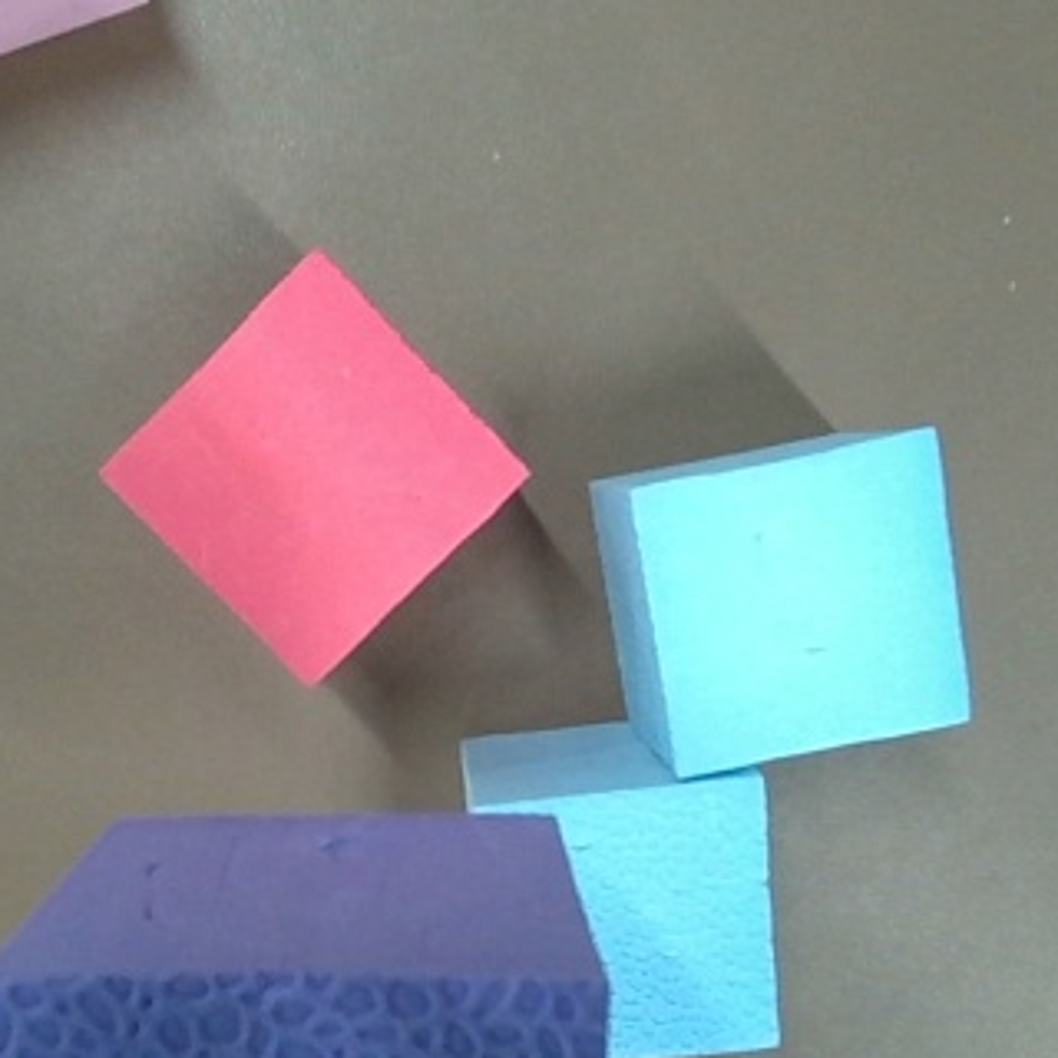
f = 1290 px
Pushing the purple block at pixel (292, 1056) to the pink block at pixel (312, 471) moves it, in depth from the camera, farther
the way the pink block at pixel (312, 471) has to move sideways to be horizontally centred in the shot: right.
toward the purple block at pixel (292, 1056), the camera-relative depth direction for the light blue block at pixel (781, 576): closer
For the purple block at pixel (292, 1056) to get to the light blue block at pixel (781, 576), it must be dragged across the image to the right.
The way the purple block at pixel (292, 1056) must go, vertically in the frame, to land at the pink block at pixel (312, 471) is up.
